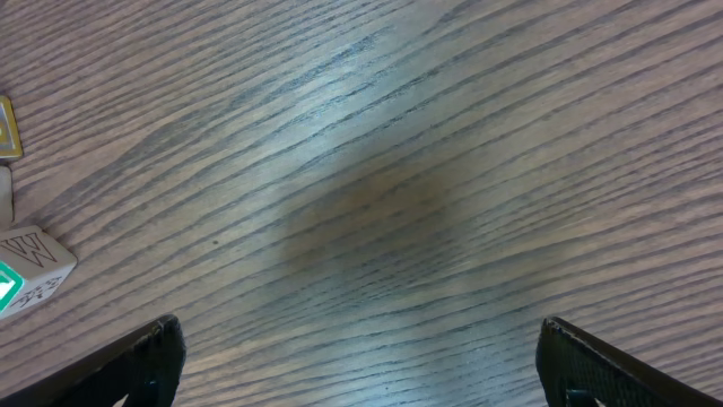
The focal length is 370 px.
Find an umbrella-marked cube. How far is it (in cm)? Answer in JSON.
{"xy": [38, 263], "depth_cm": 17.7}
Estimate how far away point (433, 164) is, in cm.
17.9
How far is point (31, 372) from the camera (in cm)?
20.7
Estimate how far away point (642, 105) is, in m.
0.17
